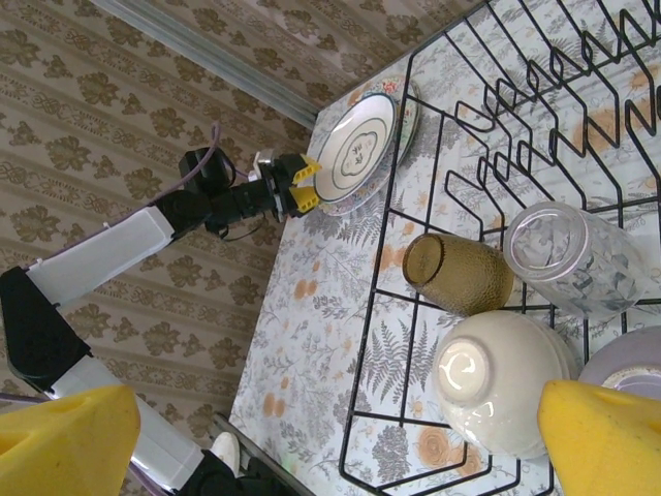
In this wrist-cam shot, is the dish rack located at <382, 236> on the left or the right side of the fingers?
In this image, the dish rack located at <382, 236> sits on the gripper's right.
Before grasping the upturned cream bowl located at <505, 383>, does the gripper need to go left? Return a boolean.
False
What's the remaining forward stroke to the amber cup located at <457, 271>? Answer in centimetres.
Counting only the direction the gripper points, the amber cup located at <457, 271> is ahead of the jaw tips by 22.5 cm.
Are the gripper fingertips closer than 9 cm to the lilac bowl located at <632, 357>? Return a boolean.
False
What's the left-right separation from the fingertips to the amber cup located at <457, 271>? Answer in centimetres.
Measured left/right from the fingertips, the amber cup located at <457, 271> sits 10.3 cm to the right.
If the gripper moves 6.4 cm in the direction it points, is it still short of the upturned cream bowl located at <505, 383>, or not? Return a boolean.
True
